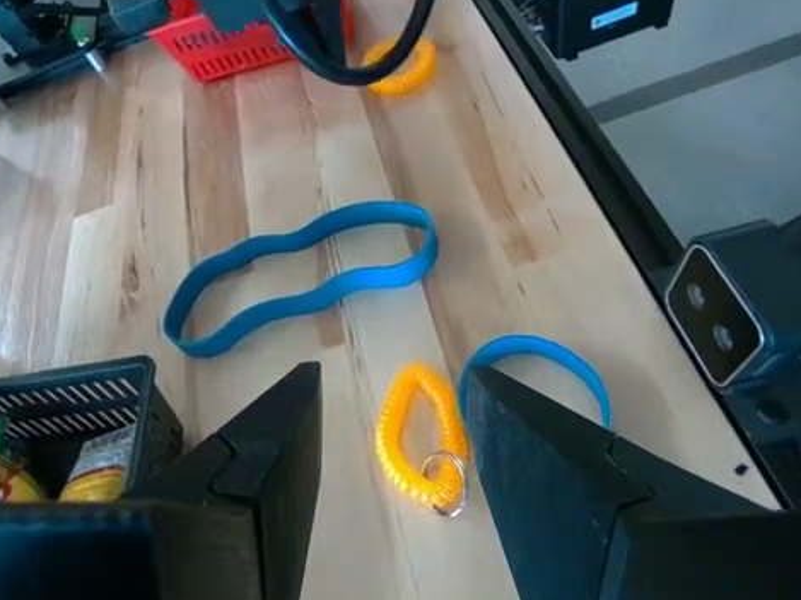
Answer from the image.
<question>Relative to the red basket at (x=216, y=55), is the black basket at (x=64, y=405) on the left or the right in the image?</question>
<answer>Left.</answer>
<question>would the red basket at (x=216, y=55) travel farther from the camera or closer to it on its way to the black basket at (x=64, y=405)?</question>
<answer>Closer.</answer>
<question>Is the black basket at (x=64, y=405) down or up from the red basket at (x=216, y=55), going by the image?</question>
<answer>Down.</answer>
